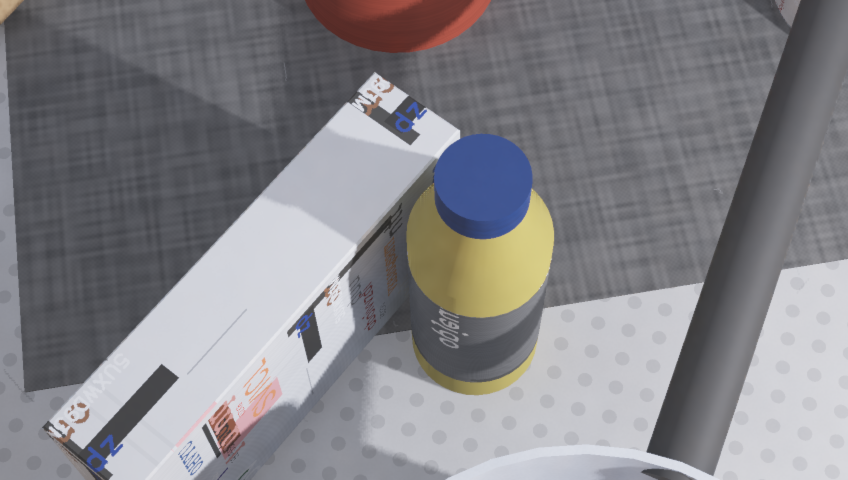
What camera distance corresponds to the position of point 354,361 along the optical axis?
21.98 inches

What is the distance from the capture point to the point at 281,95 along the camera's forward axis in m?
0.608

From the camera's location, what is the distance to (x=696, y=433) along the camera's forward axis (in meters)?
0.445

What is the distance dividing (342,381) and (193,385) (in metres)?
0.105

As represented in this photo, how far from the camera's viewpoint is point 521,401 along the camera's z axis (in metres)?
0.551

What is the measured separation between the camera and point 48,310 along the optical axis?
568mm

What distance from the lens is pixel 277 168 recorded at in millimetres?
593

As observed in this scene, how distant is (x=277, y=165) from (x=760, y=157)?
21.1cm

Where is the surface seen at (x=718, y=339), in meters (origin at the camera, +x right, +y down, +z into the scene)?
(0.092, 0.031, 0.451)

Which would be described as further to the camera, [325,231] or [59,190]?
[59,190]

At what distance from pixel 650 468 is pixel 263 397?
5.27 inches

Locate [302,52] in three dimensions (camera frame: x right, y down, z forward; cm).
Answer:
(-5.2, -8.0, 61.7)

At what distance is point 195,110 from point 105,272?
0.080 meters

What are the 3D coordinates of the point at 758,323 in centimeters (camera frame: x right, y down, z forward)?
(10.6, 2.6, 45.6)

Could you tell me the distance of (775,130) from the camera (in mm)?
469

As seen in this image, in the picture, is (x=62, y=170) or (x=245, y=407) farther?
(x=62, y=170)

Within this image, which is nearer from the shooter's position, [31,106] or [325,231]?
[325,231]

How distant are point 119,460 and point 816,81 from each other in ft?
0.833

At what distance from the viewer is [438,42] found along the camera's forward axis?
615 mm

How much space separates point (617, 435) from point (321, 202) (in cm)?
15.0

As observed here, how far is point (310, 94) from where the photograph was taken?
60.8 centimetres
